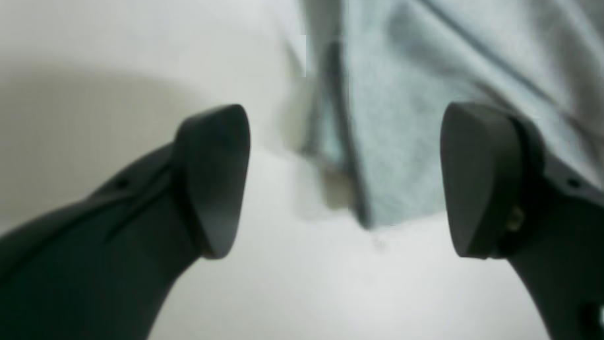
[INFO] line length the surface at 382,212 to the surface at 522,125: 104 mm
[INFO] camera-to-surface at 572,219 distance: 63 mm
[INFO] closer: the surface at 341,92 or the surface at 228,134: the surface at 228,134
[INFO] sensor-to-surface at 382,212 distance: 172 mm
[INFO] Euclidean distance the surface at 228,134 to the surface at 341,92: 83 mm
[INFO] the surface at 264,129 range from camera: 161 mm
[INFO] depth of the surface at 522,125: 73 mm
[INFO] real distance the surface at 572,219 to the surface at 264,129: 123 mm
